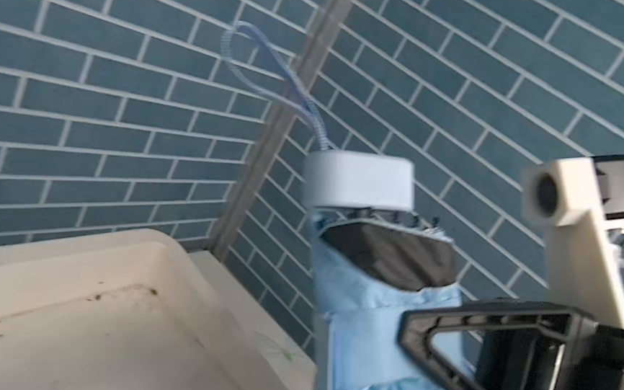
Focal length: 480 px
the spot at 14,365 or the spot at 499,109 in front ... spot at 14,365
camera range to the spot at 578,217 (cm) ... 23.7
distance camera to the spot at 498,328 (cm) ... 21.8
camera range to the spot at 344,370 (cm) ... 20.7
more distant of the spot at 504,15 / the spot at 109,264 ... spot at 504,15
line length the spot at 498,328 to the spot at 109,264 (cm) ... 25.0
